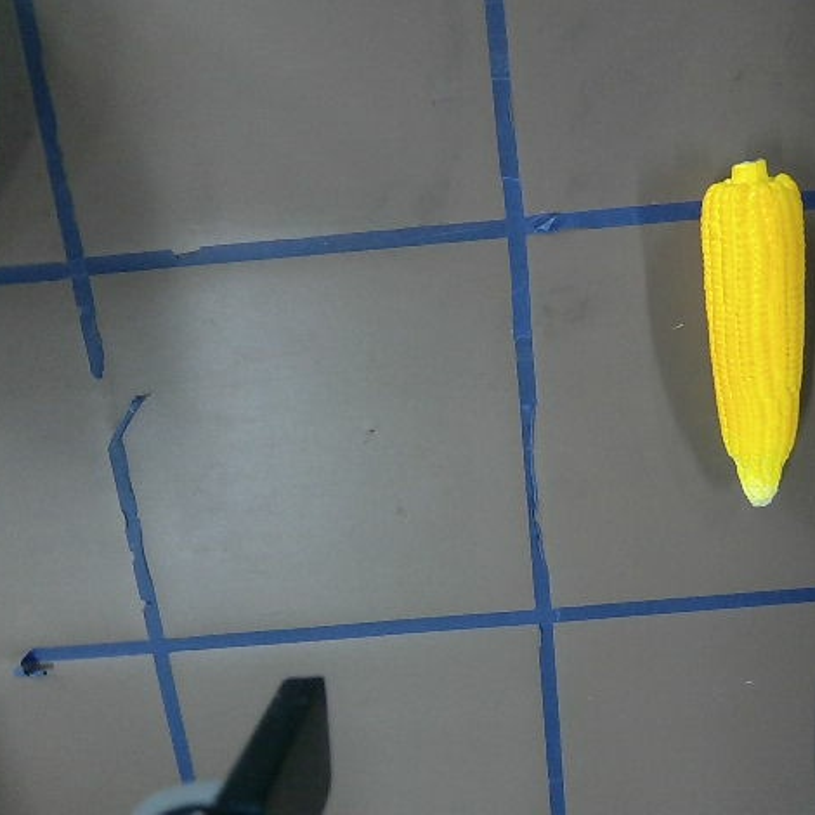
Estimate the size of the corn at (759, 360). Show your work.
Actual span ≈ 18.5 cm
Edge pixels: (748, 162), (768, 502)
Span in pixels = √((768 - 748)² + (502 - 162)²) = 341 px
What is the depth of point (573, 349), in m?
0.46
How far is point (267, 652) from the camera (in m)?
0.51
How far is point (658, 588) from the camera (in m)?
0.50
